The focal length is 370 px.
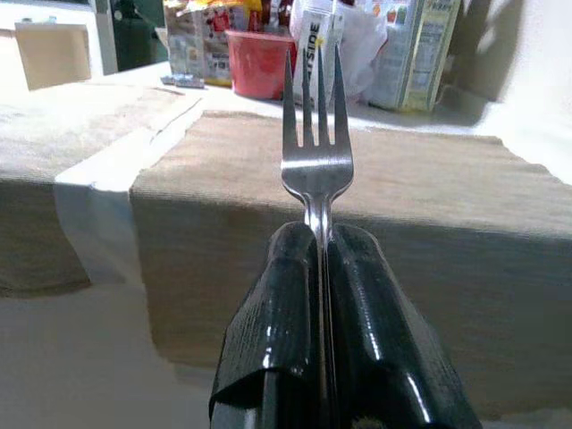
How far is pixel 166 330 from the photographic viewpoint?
25.6cm

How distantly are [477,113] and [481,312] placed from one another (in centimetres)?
34.7

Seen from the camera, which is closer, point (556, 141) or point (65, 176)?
point (65, 176)

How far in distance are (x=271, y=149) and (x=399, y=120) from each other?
24.6cm

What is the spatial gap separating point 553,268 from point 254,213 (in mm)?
189

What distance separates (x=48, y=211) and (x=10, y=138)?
9.1 cm

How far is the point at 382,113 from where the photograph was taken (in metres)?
0.510

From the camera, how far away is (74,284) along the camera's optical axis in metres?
0.256

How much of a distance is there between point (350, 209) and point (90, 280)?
189mm

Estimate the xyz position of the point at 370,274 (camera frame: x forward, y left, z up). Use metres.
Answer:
(0.069, -0.015, -0.012)

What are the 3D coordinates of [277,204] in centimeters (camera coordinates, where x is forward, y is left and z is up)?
(21.6, 0.7, 0.6)

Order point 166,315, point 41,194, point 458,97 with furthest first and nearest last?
point 458,97
point 166,315
point 41,194

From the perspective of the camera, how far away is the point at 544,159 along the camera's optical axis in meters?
0.346

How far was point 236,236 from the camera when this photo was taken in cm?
22.2

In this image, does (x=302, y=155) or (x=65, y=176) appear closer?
(x=302, y=155)

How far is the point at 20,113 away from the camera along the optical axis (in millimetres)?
328

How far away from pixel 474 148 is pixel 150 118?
33.2 cm

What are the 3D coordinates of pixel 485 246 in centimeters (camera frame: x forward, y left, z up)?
(21.9, -11.9, -2.0)

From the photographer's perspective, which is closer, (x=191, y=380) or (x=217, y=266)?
(x=217, y=266)

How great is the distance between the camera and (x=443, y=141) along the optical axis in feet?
1.283

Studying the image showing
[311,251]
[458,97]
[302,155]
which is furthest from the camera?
[458,97]

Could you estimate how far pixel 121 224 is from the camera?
0.223m

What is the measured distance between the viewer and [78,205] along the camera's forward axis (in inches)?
8.56
